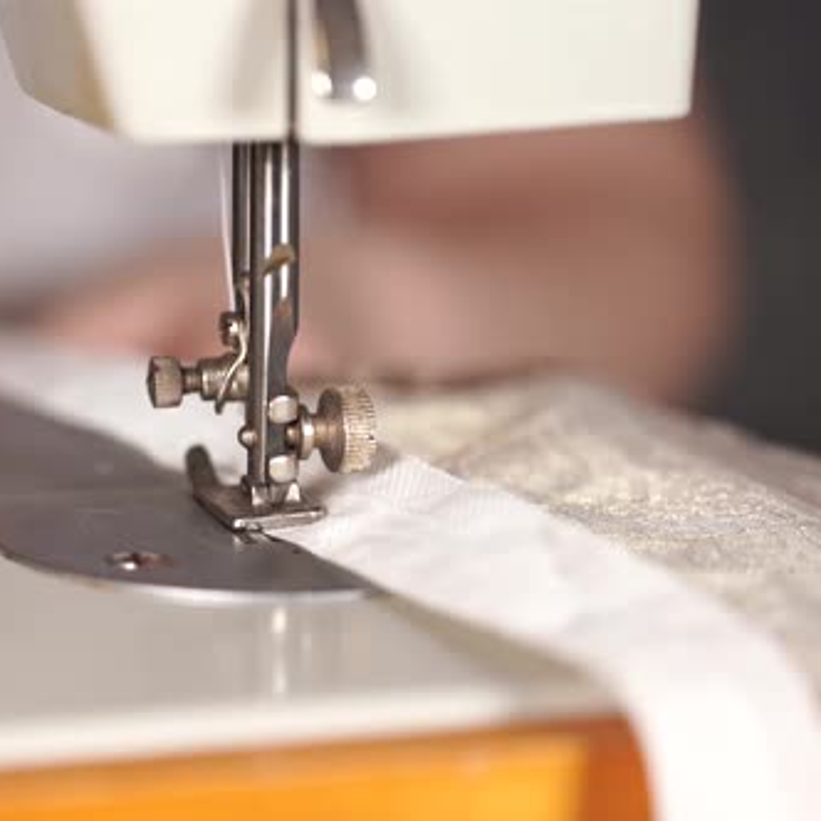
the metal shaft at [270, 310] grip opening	6 mm
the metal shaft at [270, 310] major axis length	49 mm
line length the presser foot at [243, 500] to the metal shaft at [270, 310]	29 mm
